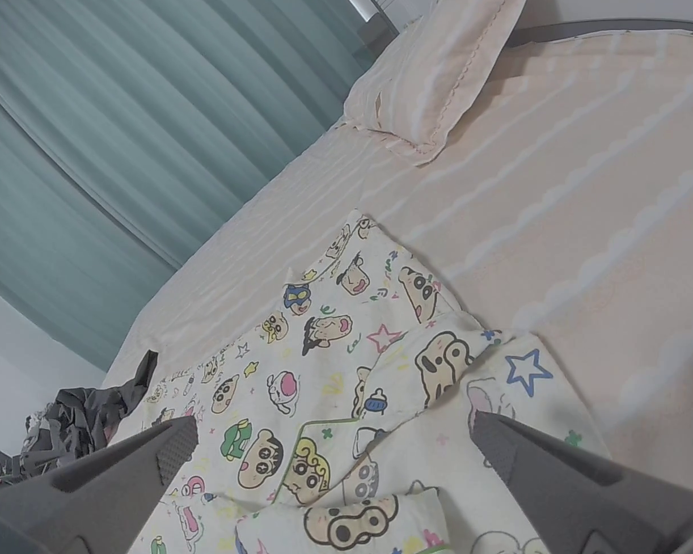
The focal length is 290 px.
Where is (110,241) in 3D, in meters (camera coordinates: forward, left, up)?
(1.526, 1.498, 0.228)

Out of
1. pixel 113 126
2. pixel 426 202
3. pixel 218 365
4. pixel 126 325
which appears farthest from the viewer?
pixel 126 325

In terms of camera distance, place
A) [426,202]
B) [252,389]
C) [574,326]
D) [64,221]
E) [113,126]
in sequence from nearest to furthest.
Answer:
[574,326]
[252,389]
[426,202]
[113,126]
[64,221]

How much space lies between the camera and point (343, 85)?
1.358 m

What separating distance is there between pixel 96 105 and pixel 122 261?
3.212ft

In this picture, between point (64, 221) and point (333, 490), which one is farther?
point (64, 221)

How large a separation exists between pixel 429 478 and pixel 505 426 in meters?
0.104

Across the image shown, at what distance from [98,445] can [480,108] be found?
3.472 ft

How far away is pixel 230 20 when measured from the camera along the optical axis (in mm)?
1063

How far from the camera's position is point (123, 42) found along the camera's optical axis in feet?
3.218

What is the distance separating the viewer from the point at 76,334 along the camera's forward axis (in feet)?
5.943

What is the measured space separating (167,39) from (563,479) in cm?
181.4

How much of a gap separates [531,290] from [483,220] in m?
0.094

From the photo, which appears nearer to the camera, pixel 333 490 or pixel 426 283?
pixel 333 490

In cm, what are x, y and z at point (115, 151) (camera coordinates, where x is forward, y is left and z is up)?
(126.9, 128.0, 70.6)

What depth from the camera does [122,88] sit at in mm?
1105

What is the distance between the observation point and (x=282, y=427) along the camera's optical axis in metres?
0.246

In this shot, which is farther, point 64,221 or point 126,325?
point 126,325

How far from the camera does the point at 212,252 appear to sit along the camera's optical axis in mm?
1053

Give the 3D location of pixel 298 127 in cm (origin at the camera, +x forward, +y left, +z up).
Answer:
(141.7, 24.4, 78.2)

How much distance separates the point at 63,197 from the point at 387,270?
211.4cm

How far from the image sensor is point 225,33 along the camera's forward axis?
109.1 cm

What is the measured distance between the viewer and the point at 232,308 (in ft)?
1.703
